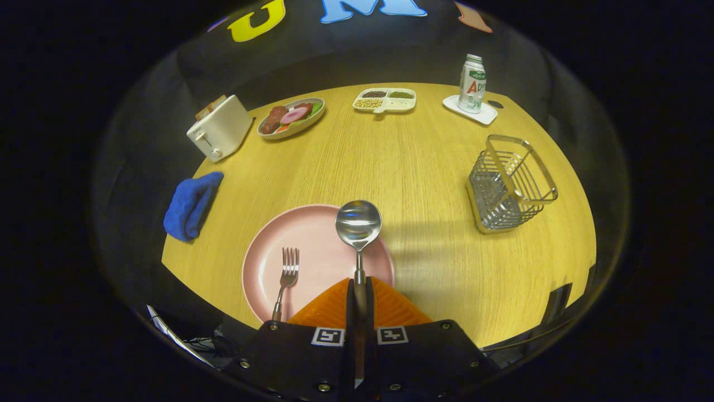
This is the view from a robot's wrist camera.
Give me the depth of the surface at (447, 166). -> Approximately 26.9 centimeters.
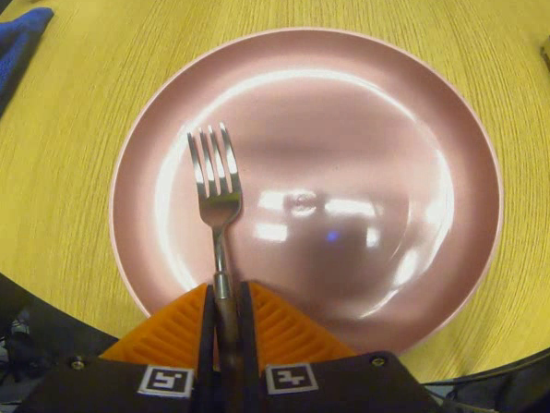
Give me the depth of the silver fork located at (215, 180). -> Approximately 15.7 centimeters.
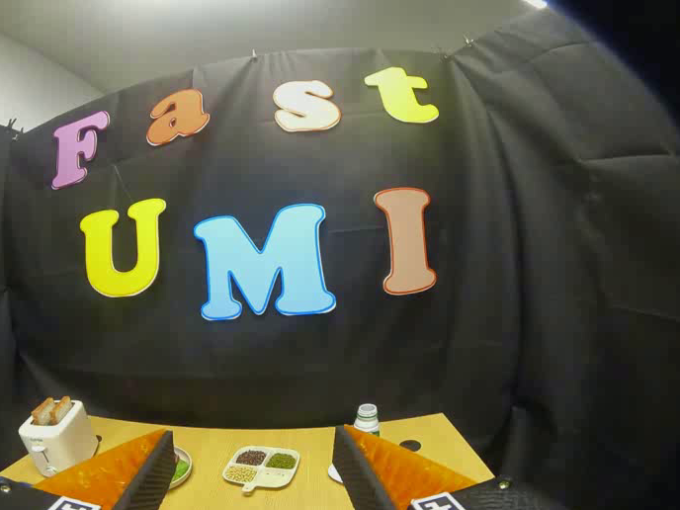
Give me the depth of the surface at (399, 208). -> Approximately 81.3 centimeters.
